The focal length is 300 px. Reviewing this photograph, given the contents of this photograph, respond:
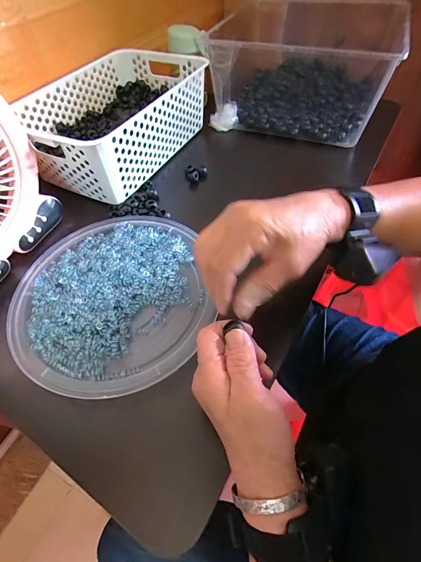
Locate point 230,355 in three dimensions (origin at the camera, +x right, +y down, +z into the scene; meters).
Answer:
(0.015, 0.056, 0.234)

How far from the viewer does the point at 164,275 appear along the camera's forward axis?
0.366 m

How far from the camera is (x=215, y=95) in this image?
1.820ft

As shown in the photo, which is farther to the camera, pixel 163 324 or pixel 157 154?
pixel 157 154

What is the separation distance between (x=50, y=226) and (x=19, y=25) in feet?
0.984

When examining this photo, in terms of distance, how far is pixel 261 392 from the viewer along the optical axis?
0.214m

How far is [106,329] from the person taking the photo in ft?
1.068

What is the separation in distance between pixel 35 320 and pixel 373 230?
0.363 metres

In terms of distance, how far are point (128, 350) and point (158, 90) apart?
0.528m

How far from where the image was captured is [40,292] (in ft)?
1.174

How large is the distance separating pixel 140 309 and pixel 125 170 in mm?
212

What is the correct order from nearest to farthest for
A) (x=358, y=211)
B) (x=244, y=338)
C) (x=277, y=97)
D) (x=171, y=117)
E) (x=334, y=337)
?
(x=244, y=338) < (x=358, y=211) < (x=171, y=117) < (x=334, y=337) < (x=277, y=97)

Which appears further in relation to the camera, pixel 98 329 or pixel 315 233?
pixel 98 329

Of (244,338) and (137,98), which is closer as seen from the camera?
(244,338)

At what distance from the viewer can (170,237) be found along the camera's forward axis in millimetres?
397

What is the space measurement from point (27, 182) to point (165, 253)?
0.214 m

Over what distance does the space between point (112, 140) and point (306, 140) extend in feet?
1.146

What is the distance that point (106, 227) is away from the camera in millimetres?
413

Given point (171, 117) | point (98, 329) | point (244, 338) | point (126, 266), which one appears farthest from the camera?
point (171, 117)

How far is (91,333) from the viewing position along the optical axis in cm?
32.4

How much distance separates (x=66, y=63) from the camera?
0.528 metres

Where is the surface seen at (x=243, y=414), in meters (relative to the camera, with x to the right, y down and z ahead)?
(0.022, 0.088, 0.206)

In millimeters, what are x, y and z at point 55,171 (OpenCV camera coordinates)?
(-236, -166, 450)
